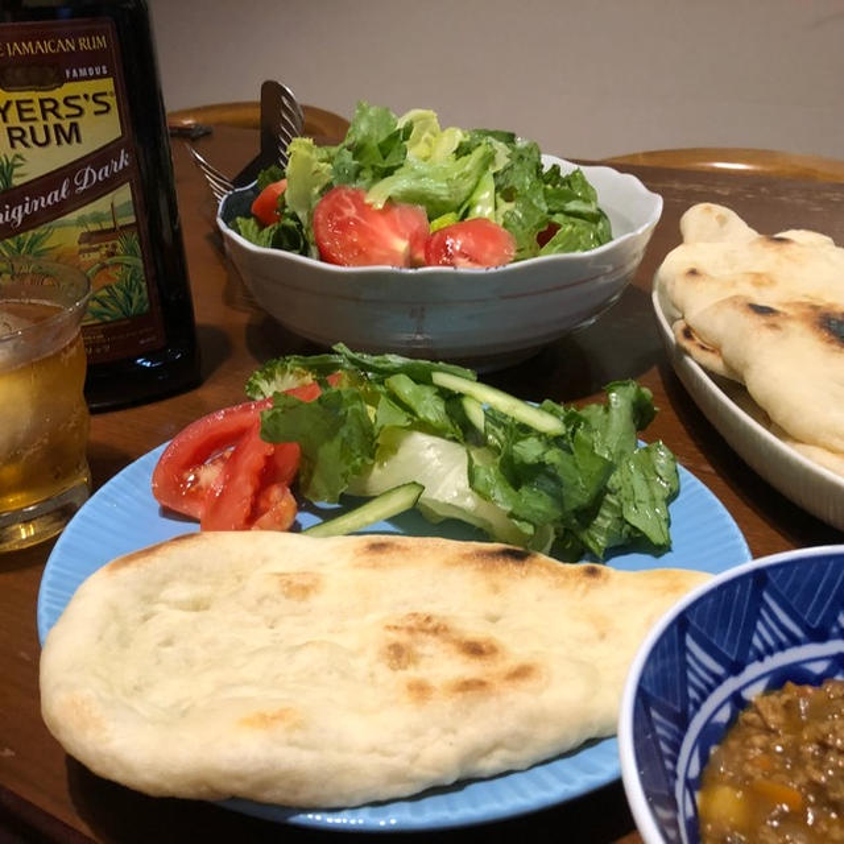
Question: How much does the green salad at column 476, row 451 measure along its longest side? I need it in cm. No need to be exact.
Answer: That's around 17 centimetres.

Question: Say how far the naan bread at column 336, row 663 is from the green salad at column 476, row 451. I need it in cm. No need to be exact.
Answer: Approximately 14 centimetres.

Question: Estimate the actual length of the naan bread at column 336, row 663. I need it in cm. No need to be exact.
Answer: It measures roughly 21 centimetres.

Question: Which of these is closer to the viewer: the green salad at column 476, row 451 or the naan bread at column 336, row 663?
Answer: The naan bread is closer to the camera.

Question: If I'm looking through this camera, how far away is the white ceramic salad bowl at column 451, row 294? I need it in cm. No need to be exact.
Answer: 59 centimetres from the camera.

